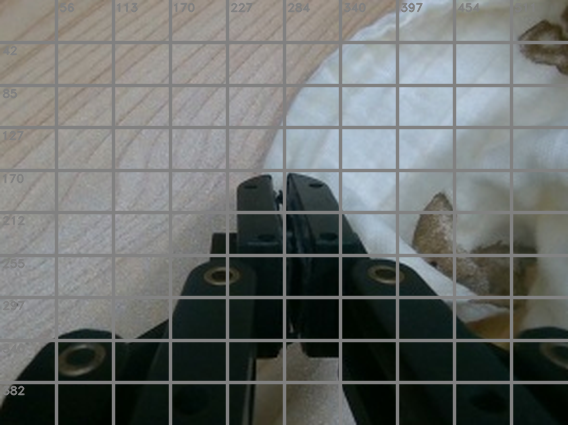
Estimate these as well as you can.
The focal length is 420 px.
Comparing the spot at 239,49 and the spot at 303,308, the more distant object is the spot at 239,49.
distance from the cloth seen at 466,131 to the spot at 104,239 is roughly 10 cm
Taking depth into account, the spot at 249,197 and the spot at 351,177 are 3 cm apart.
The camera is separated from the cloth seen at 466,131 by 12 cm.
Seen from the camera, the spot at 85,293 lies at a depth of 10 cm.
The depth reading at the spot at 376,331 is 6 cm.
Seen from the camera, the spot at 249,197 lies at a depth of 9 cm.
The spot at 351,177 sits 11 cm from the camera.
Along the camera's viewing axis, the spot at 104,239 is 11 cm out.
